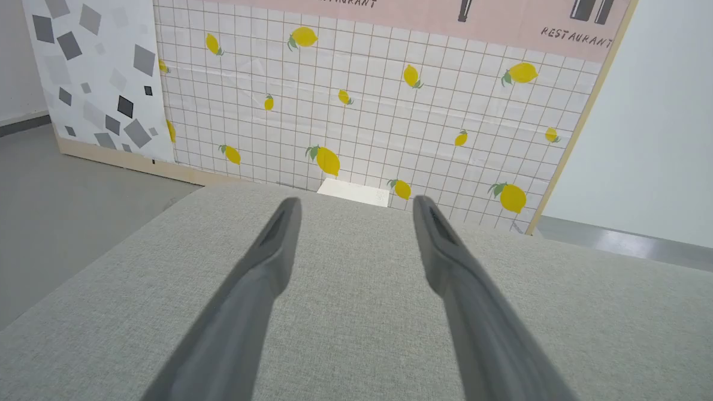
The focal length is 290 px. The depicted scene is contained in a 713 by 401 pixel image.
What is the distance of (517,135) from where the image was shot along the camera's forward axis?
0.82 meters

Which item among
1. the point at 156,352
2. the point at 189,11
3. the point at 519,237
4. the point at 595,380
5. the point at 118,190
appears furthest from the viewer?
the point at 118,190

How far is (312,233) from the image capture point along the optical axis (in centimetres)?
35.5

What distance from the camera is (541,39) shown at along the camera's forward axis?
703 millimetres

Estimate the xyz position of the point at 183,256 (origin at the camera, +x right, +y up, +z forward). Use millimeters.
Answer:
(-182, -59, 301)

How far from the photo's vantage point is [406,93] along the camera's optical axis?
80.4 centimetres

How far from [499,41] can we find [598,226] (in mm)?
822

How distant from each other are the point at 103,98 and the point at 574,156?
1.61 meters

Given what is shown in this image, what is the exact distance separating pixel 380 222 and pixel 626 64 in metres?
0.98

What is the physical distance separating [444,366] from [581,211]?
3.721 feet

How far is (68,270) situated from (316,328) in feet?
2.65

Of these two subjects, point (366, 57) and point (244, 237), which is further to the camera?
point (366, 57)

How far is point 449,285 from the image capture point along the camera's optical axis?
83 millimetres

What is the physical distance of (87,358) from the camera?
20.1 centimetres

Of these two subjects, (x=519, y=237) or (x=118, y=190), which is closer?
(x=519, y=237)

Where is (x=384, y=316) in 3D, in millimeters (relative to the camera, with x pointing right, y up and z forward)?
(24, -101, 261)

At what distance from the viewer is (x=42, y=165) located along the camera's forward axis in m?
1.03

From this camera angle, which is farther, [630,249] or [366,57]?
[630,249]

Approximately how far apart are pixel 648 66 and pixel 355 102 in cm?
87.2

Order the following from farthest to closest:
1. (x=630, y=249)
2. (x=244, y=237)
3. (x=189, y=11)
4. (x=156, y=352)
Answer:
1. (x=630, y=249)
2. (x=189, y=11)
3. (x=244, y=237)
4. (x=156, y=352)

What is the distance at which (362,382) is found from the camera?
21.1 cm

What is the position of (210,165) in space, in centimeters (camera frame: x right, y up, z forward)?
(-51.7, 12.4, 100.8)

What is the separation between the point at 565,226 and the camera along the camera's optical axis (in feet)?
3.65
